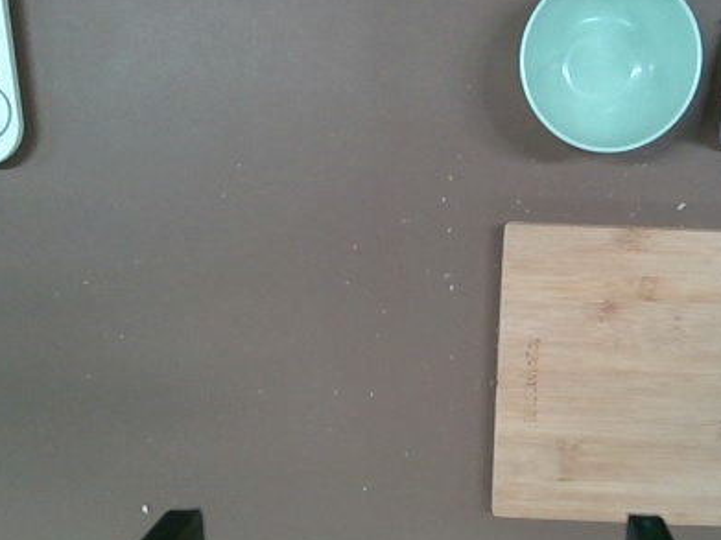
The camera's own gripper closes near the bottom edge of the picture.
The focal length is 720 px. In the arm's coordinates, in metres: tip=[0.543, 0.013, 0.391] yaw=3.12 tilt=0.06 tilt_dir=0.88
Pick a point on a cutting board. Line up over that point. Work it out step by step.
Cutting board: at (651, 347)
Going straight down, the gripper lands at: (468, 268)
Gap right in the picture ~ 0.139 m
Gap up in the picture ~ -0.060 m
Picture right, in the arm's axes = (cos(yaw), sin(yaw)) = (cos(3.12), sin(3.12)) = (-1.000, 0.022)
Picture up, in the arm's axes = (-sin(yaw), cos(yaw)) = (-0.022, -1.000)
Move = gap right * picture right + gap up * picture up = 0.139 * (-1.000, 0.022) + (-0.060) * (-0.022, -1.000) = (-0.138, 0.063) m
Goal = tip + move = (0.543, 0.013) + (-0.138, 0.063) = (0.405, 0.076) m
Distance to move = sqrt((-0.138)**2 + 0.063**2) = 0.152 m
Lined up before moving (within 0.02 m)? 0.152 >= 0.02, so no
